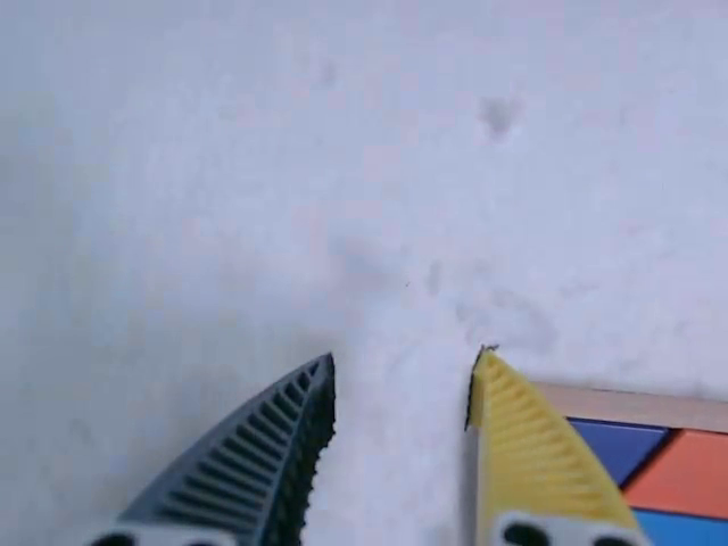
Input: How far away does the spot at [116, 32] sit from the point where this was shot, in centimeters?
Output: 17.0
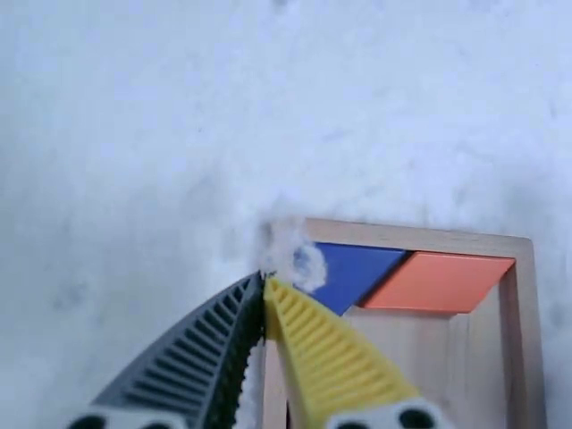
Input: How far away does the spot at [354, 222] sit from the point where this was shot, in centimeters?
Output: 16.2
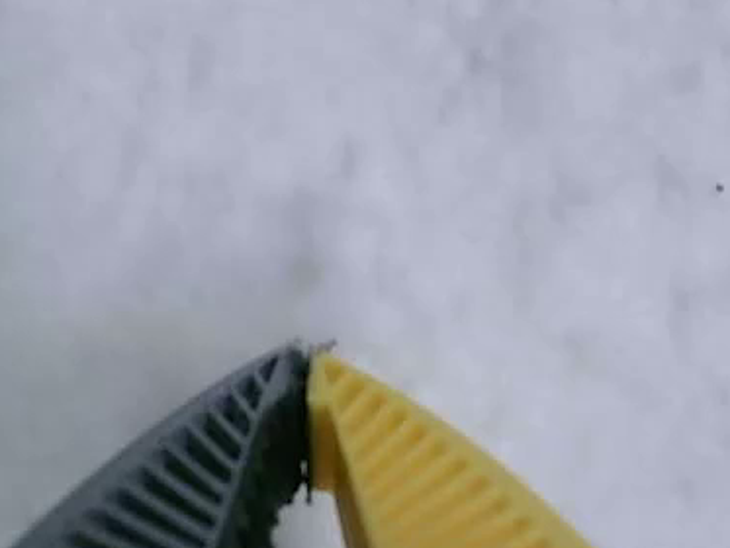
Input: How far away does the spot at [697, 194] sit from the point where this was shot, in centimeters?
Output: 13.1
